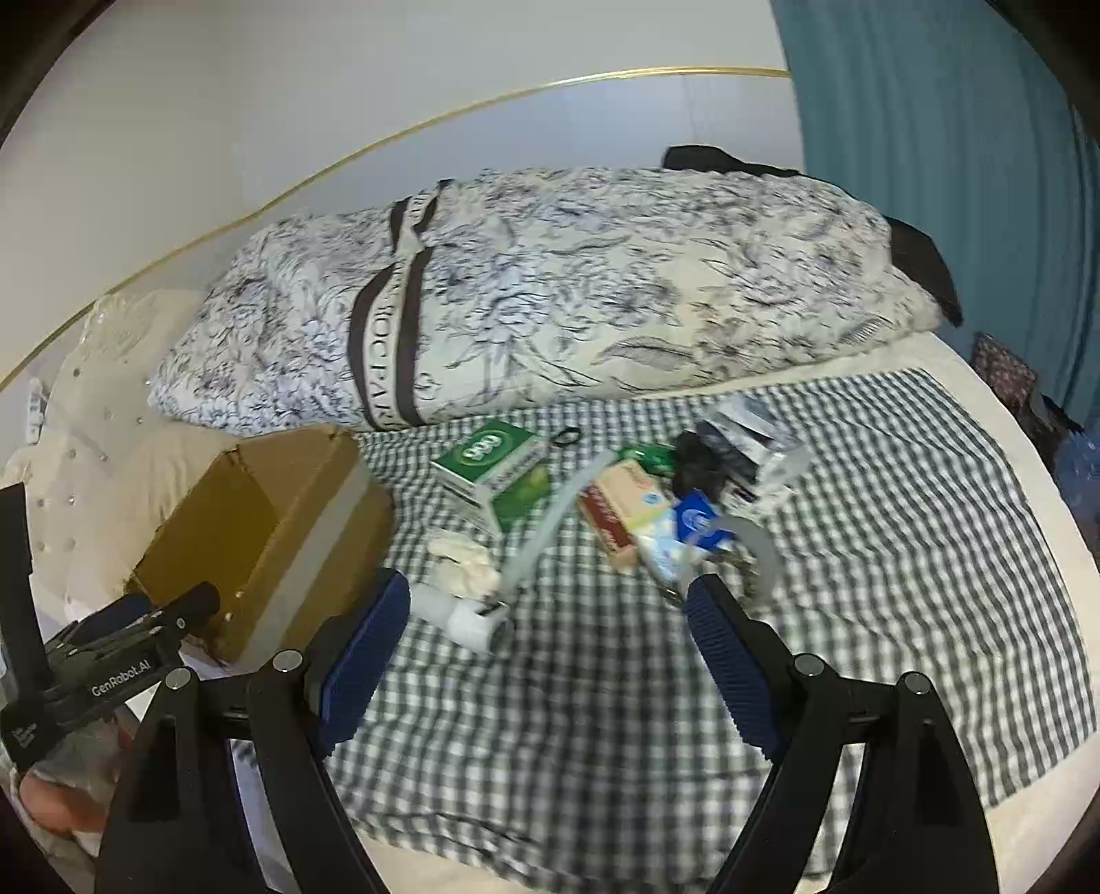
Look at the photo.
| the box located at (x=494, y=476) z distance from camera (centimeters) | 41 |
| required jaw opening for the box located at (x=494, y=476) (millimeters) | 119 |
